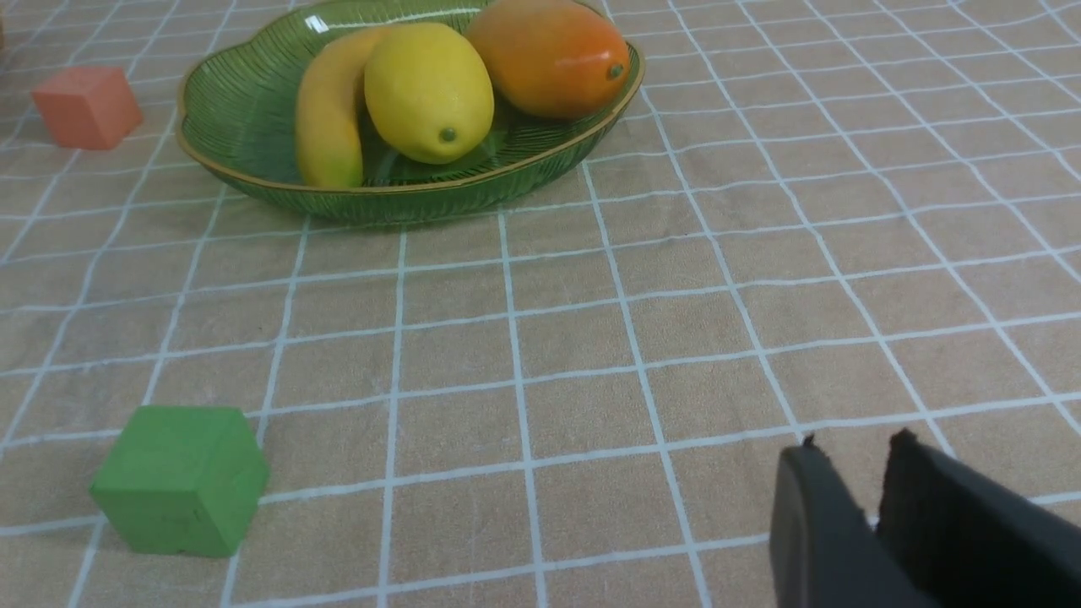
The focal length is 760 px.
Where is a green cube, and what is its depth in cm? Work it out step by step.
Pixel: (180, 480)
Edges: (174, 554), (184, 406)
Apparent span = sqrt((184 - 174)**2 + (554 - 406)**2) = 148 px
Physical span ~ 4.7 cm
Depth = focal length * physical span / apparent span = 760 * 4.7 / 148 = 24.1 cm
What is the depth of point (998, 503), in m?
0.09
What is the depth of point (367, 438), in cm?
28.1
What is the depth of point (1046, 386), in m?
0.28
